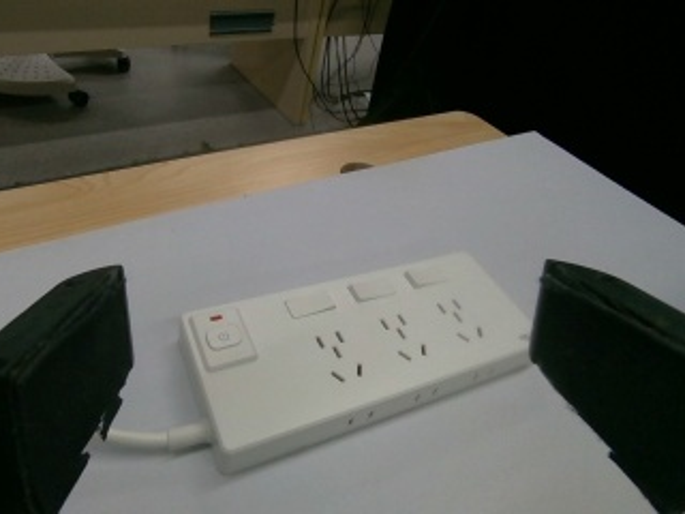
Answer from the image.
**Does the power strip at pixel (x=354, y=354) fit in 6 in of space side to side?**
yes

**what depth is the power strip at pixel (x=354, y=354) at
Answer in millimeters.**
261 mm

